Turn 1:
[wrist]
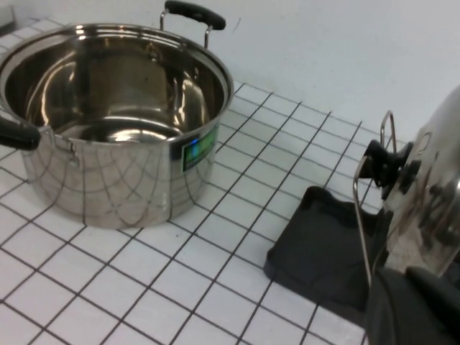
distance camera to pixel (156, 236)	46 centimeters
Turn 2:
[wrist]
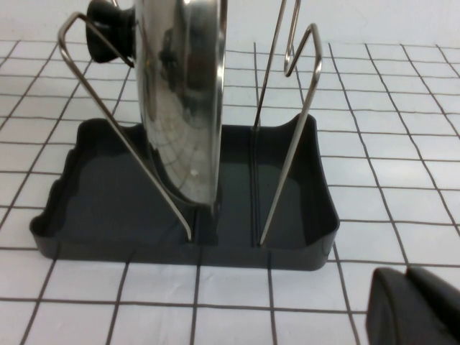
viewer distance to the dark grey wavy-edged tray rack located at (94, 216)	33 centimeters
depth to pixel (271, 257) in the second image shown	30 centimeters
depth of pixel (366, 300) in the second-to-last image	44 centimeters
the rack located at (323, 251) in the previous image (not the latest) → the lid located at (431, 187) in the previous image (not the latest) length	19 centimeters
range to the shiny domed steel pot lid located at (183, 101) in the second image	18 centimeters
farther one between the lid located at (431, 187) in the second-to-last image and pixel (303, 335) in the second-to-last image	pixel (303, 335) in the second-to-last image
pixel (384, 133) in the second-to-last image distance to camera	65 centimeters
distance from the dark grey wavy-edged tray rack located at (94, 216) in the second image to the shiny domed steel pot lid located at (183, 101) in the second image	19 centimeters
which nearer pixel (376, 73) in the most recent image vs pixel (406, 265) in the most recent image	pixel (406, 265) in the most recent image
